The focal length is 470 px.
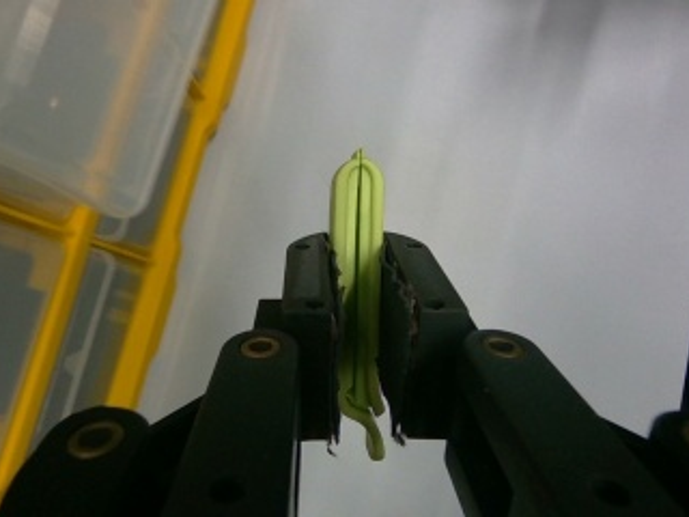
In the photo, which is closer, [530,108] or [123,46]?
[123,46]

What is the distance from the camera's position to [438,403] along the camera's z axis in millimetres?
81

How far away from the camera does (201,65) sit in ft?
1.043

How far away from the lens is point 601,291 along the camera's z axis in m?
0.327

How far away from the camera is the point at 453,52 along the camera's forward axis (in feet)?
1.170

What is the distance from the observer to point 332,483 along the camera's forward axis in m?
0.310

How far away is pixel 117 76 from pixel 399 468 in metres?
0.286

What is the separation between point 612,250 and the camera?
33.1 centimetres

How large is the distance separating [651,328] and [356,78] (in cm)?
26.8

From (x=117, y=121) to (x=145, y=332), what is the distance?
142mm

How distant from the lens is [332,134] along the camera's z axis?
1.141 feet

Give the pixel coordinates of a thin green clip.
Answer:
[356, 268]

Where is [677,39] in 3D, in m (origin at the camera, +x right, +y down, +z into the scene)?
(0.239, -0.158, 0.353)

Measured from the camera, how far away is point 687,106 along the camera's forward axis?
0.345 metres

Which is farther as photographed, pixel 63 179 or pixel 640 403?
pixel 640 403

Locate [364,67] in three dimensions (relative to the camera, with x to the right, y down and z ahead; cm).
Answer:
(1.5, -14.4, 35.6)

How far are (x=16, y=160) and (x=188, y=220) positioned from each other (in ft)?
0.548

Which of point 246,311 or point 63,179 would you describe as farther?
point 246,311
